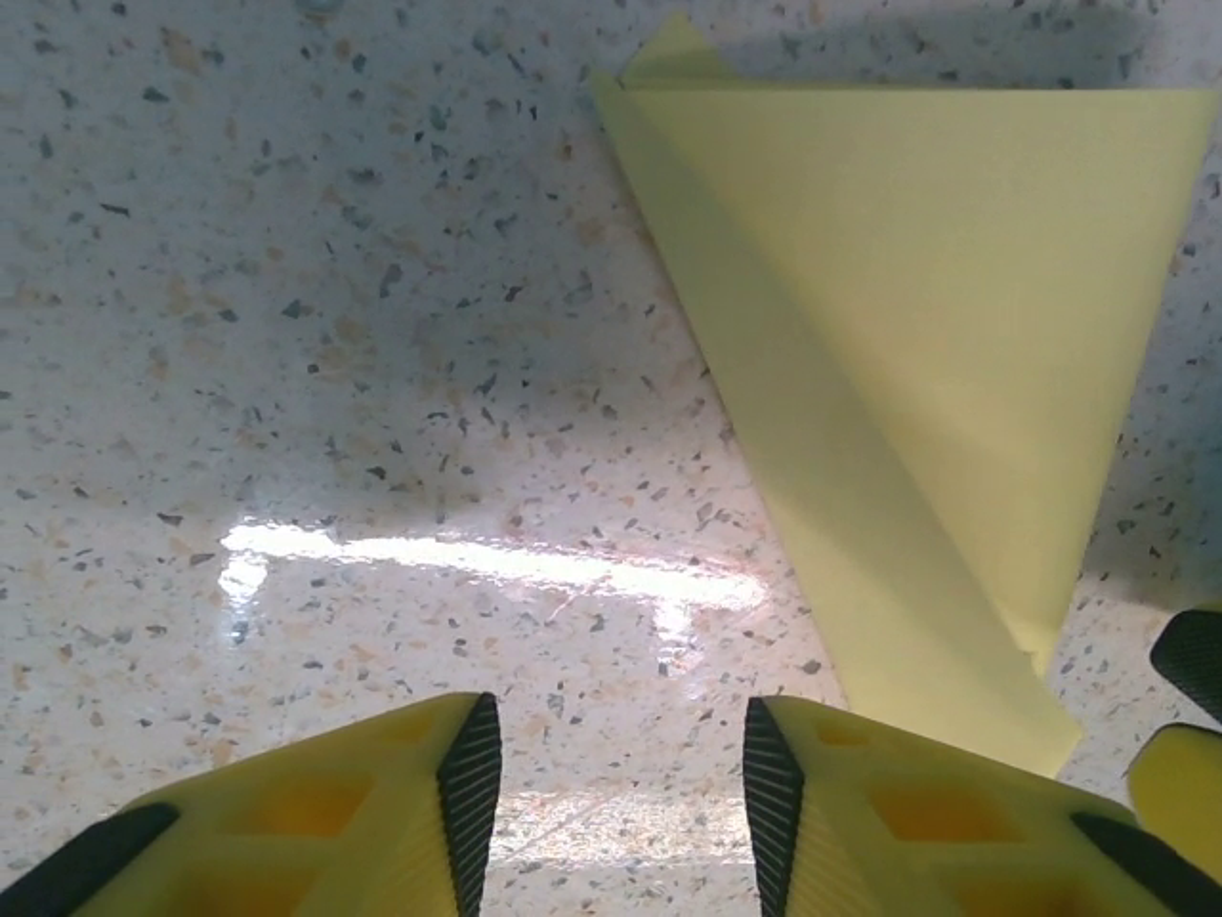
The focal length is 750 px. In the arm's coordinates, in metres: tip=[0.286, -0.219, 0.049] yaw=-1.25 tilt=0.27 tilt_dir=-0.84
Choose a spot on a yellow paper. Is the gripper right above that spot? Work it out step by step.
Yellow paper: at (919, 272)
Going straight down, the gripper lands at: (567, 578)
Gap right in the image ≈ 0.059 m
Gap up in the image ≈ 0.050 m
Image right, in the arm's axes = (cos(yaw), sin(yaw)) = (cos(-1.25), sin(-1.25)) = (0.315, -0.949)
Image up, in the arm's axes = (-sin(yaw), cos(yaw)) = (0.949, 0.315)
Move = gap right × image right + gap up × image up = 0.059 × (0.315, -0.949) + 0.050 × (0.949, 0.315) = (0.066, -0.040) m
Goal = tip + move = (0.286, -0.219) + (0.066, -0.040) = (0.352, -0.259) m
Length of the move = √(0.066² + (-0.040)²) = 0.077 m
Lined up (within 0.02 m)? 0.077 ≥ 0.02, so no
